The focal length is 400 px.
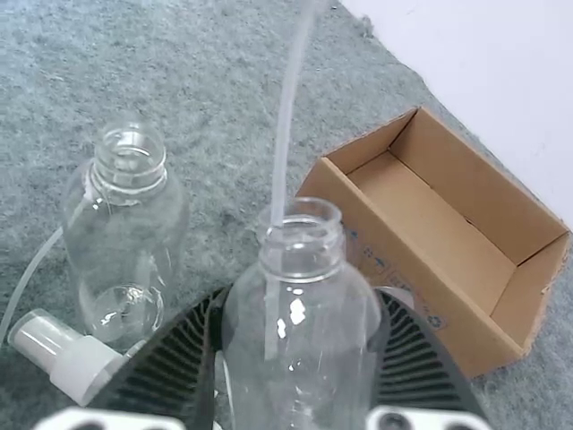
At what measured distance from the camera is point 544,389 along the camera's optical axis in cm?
26.3

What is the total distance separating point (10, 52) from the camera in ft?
0.84

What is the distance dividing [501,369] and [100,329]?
237 millimetres

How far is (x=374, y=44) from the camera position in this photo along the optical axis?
0.46 metres

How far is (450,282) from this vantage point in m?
0.21

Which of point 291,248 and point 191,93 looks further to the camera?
point 191,93

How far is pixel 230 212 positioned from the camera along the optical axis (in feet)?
0.81

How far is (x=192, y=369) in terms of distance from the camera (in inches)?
3.77

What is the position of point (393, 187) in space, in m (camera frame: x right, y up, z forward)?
(0.079, 0.023, 0.324)

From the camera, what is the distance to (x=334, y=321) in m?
0.10

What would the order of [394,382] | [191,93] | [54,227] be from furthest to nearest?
[191,93], [54,227], [394,382]

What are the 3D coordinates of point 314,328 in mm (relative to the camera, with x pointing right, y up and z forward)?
(5, -28, 101)

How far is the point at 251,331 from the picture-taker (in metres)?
0.10

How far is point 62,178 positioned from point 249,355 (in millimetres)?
171

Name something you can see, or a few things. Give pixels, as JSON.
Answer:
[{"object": "clear bottle", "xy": [301, 331]}]

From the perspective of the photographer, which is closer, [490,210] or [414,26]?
[490,210]

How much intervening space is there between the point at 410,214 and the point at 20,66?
28.3 cm

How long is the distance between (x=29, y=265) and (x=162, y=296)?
0.06m
